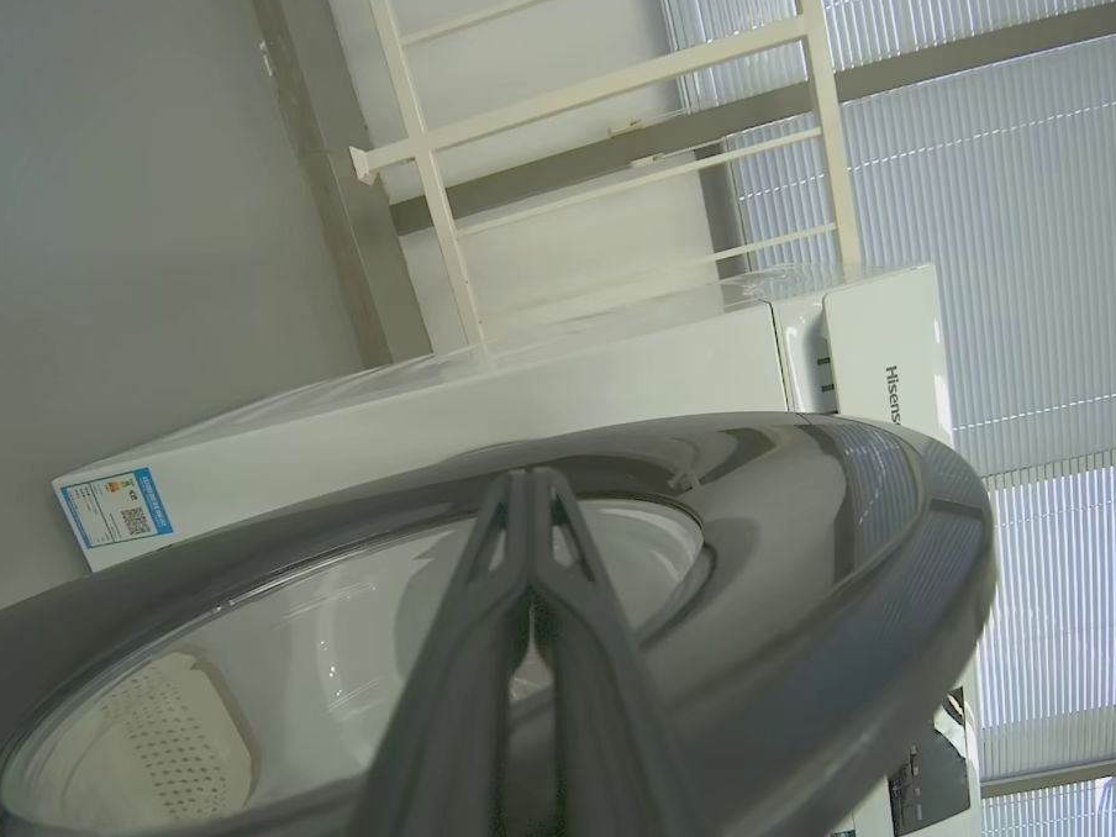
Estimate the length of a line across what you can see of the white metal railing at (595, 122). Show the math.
Physical size ≈ 82.3 cm
Opposite edges: (352, 155), (834, 91)
Size in the image = √((834 - 352)² + (155 - 91)²) = 486 px
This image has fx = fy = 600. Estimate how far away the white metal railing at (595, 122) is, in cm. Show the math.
Distance = focal length × physical size / size in the image = 600 × 82.3 / 486 = 101.6 cm
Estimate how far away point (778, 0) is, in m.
0.991
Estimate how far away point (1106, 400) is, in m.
1.177
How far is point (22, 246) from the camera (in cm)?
56.8
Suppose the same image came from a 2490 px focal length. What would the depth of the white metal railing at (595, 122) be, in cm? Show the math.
Distance = focal length × physical size / size in the image = 2490 × 82.3 / 486 = 421.7 cm
